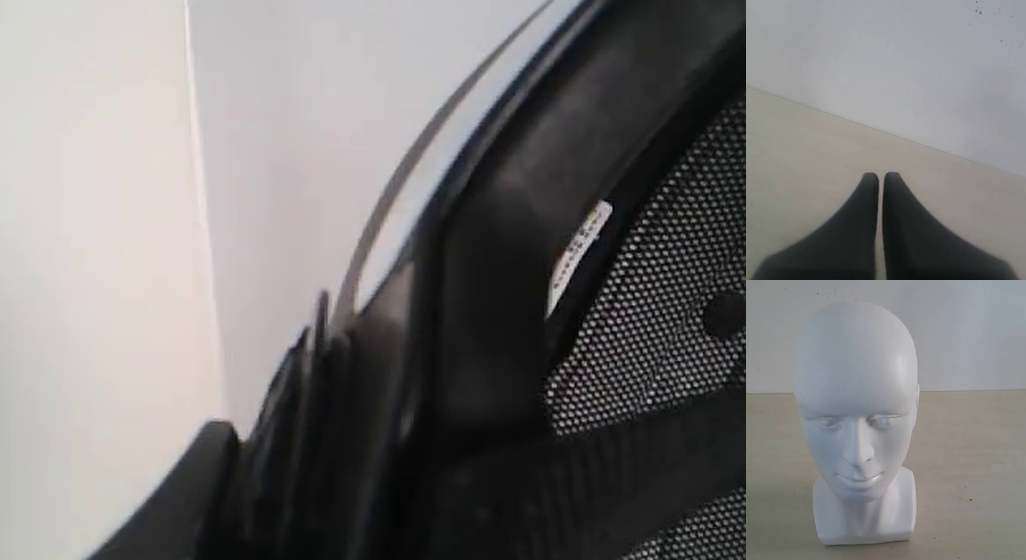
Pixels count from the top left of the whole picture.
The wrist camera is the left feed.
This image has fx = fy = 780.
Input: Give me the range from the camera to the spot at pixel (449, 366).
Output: 3.4 in
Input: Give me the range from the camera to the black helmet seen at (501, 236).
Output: 3.6 in
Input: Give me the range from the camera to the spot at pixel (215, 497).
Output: 3.6 in
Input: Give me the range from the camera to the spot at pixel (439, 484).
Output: 3.1 in
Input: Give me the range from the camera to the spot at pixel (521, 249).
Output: 3.6 in
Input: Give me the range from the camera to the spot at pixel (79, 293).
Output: 34.4 in
